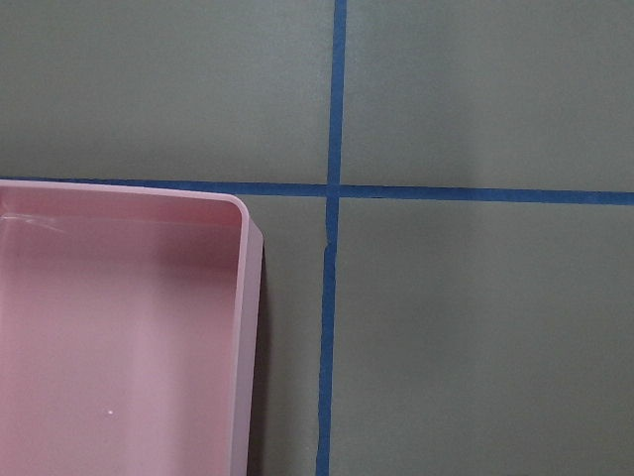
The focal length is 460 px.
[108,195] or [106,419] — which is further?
[106,419]

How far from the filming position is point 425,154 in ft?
1.21

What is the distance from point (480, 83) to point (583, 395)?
0.26m

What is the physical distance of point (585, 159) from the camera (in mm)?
362

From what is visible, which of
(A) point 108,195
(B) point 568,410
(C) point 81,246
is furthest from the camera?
(C) point 81,246

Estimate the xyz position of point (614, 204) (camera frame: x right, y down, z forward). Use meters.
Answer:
(0.233, -0.025, 0.358)

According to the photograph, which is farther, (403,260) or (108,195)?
(403,260)

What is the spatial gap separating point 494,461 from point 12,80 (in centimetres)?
50.3

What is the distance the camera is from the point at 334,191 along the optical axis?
371 millimetres

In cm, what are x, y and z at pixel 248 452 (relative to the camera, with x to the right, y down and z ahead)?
(-5.5, 17.0, 36.0)

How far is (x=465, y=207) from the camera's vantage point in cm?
36.4

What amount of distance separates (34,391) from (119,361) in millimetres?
74

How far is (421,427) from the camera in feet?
1.17

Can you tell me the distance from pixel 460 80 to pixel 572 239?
0.15 m

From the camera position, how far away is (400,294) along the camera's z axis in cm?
36.3

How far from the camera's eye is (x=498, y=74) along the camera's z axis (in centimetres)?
36.9

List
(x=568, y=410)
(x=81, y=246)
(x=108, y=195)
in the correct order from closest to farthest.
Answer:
1. (x=108, y=195)
2. (x=568, y=410)
3. (x=81, y=246)

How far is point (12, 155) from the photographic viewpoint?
386mm

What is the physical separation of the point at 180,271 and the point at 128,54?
0.622ft

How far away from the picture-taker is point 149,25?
1.271 ft

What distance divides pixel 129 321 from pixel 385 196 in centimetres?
23.0

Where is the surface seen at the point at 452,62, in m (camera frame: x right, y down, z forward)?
(0.109, -0.141, 0.371)

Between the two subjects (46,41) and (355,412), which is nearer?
(355,412)
